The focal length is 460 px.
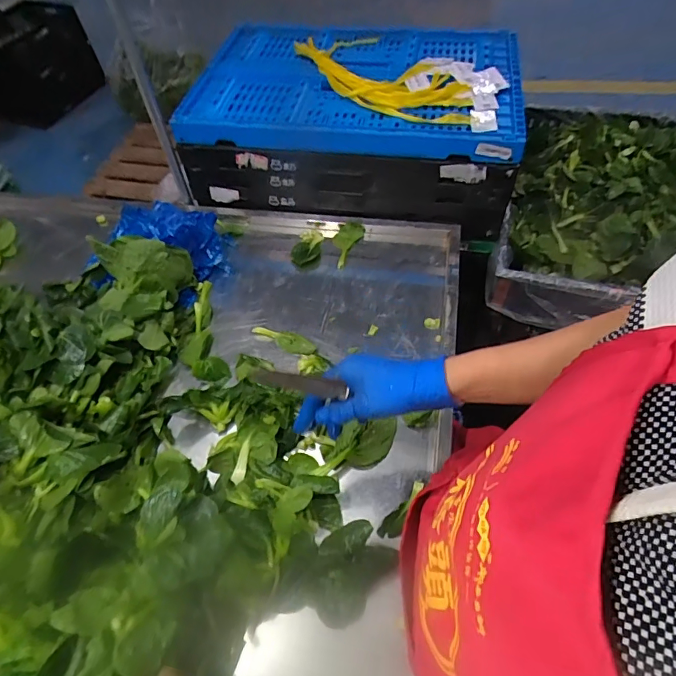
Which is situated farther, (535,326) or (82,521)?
(535,326)

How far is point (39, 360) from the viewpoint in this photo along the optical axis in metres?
0.620

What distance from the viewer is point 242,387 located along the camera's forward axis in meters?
0.630

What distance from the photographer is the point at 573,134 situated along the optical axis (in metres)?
0.929

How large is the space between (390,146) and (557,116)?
53.9 centimetres

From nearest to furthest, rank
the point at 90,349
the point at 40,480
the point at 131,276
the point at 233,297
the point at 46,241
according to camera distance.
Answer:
the point at 40,480 < the point at 90,349 < the point at 131,276 < the point at 233,297 < the point at 46,241

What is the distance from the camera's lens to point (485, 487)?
0.290 metres

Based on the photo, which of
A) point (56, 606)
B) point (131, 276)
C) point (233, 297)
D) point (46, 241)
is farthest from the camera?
point (46, 241)

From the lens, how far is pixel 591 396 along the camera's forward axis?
236 mm

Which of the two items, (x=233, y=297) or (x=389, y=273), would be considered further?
(x=389, y=273)

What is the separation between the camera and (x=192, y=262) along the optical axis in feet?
2.503

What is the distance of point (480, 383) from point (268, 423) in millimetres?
311

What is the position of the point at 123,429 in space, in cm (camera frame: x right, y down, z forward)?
(-27.7, 11.8, 58.7)

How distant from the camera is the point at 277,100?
78.6cm

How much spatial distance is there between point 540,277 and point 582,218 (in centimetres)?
14.6

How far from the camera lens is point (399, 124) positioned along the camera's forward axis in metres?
0.711

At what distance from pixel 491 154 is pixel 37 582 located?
800 millimetres

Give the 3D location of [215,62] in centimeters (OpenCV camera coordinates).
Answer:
(-22.2, -49.6, 82.8)

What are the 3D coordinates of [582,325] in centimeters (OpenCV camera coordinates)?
(22.4, -1.1, 41.7)

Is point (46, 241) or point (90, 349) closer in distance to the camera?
point (90, 349)

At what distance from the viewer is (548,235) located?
2.677 ft

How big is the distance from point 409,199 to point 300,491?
512 mm

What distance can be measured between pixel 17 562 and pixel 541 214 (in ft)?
3.028
